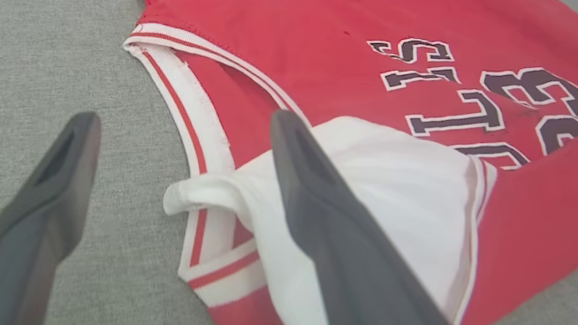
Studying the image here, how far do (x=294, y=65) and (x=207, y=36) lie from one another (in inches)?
2.30

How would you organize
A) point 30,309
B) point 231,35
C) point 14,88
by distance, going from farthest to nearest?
1. point 231,35
2. point 14,88
3. point 30,309

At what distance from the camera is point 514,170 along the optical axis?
26.9 cm

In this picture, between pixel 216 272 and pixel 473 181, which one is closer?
pixel 216 272

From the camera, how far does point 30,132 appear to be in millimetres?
191

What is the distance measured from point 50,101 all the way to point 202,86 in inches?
3.25

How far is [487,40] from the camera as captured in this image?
0.36m

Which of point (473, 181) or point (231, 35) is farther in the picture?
point (231, 35)

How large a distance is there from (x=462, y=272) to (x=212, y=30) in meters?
0.18

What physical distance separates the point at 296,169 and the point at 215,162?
0.418 feet

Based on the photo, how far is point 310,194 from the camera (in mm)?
83

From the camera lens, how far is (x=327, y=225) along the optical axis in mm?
80

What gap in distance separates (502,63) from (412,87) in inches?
3.81

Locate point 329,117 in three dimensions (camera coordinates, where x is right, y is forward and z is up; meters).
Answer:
(0.022, 0.251, 0.026)

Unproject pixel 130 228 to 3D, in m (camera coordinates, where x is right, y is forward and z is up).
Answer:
(-0.068, 0.183, -0.029)

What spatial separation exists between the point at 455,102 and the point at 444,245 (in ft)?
0.40

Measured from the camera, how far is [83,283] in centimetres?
16.6

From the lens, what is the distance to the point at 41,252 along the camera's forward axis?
6.8cm

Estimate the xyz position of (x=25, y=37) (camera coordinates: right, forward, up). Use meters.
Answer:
(-0.154, 0.224, 0.072)

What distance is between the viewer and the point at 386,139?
9.14 inches

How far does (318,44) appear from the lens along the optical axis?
0.29 metres

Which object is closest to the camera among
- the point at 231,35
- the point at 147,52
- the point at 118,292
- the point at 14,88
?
the point at 118,292
